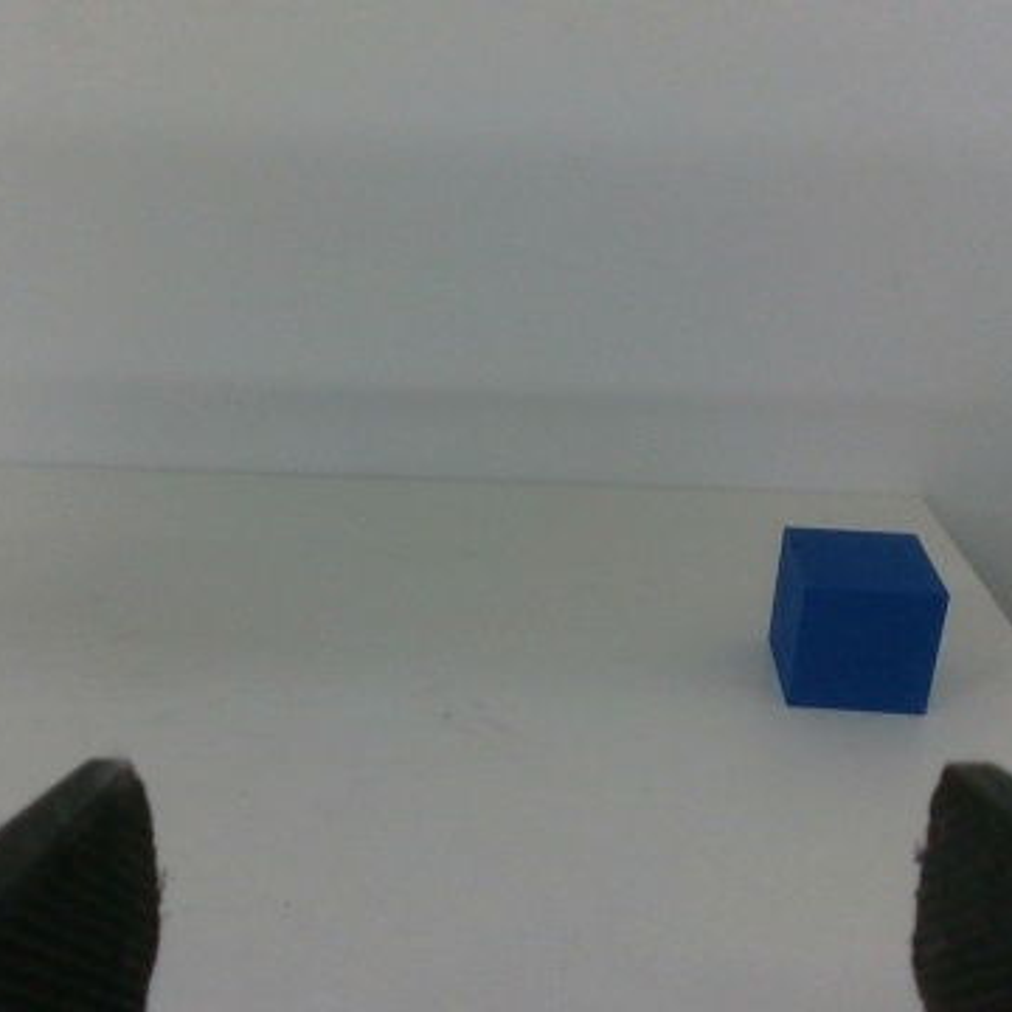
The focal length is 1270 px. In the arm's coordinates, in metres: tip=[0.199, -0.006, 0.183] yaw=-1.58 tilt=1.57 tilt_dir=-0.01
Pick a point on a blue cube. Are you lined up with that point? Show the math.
Blue cube: pixel (861, 591)
Going straight down, the gripper lands: below the picture
Error right in the picture ≈ 0.135 m
Error up in the picture ≈ 0.325 m
Picture right, in the arm's axes = (cos(yaw), sin(yaw)) = (cos(-1.58), sin(-1.58)) = (-0.009, -1.000)
Picture up, in the arm's axes = (-sin(yaw), cos(yaw)) = (1.000, -0.009)
Move = error right · picture right + error up · picture up = 0.135 · (-0.009, -1.000) + 0.325 · (1.000, -0.009) = (0.324, -0.138) m
Goal = tip + move = (0.199, -0.006) + (0.324, -0.138) = (0.523, -0.144) m
Distance to move = √(0.324² + (-0.138)²) = 0.352 m
Lined up (within 0.02 m)? 0.352 ≥ 0.02, so no
